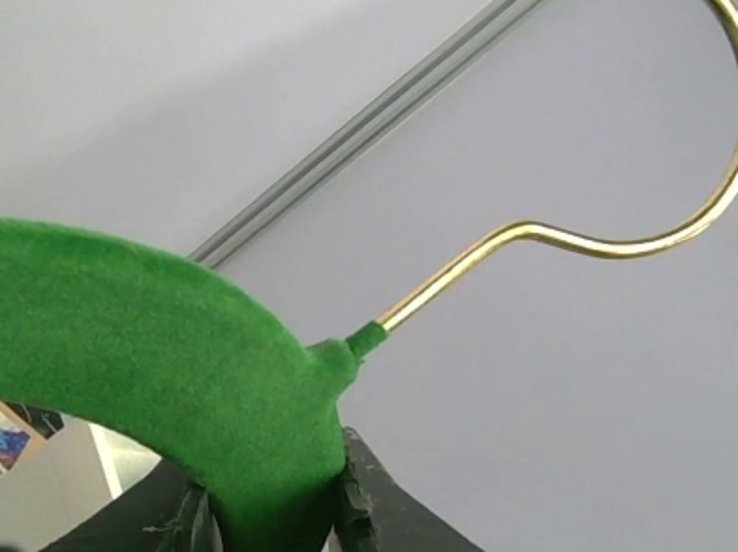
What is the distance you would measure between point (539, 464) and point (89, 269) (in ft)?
2.442

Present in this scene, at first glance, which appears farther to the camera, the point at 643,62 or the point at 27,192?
the point at 643,62

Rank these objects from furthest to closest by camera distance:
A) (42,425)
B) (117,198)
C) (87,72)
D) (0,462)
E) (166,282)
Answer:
(42,425), (117,198), (0,462), (87,72), (166,282)

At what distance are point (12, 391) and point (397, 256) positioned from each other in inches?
31.68

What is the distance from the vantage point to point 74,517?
0.508 m

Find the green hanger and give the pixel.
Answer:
[66, 323]

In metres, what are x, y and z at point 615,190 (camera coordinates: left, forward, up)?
(-0.253, 0.800, 0.087)

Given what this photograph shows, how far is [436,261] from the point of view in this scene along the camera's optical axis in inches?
34.03

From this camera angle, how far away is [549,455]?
769mm

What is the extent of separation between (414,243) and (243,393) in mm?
787

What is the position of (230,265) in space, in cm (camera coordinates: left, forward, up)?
(18.9, 98.1, 1.3)

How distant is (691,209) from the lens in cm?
76.5

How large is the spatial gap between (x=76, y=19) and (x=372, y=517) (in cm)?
62.2

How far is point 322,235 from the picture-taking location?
934 mm

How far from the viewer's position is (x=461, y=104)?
89.3 centimetres

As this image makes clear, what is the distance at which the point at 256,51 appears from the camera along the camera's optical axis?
0.750 m

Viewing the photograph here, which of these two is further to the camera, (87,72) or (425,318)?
(425,318)

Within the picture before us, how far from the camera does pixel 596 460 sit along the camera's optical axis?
0.750m
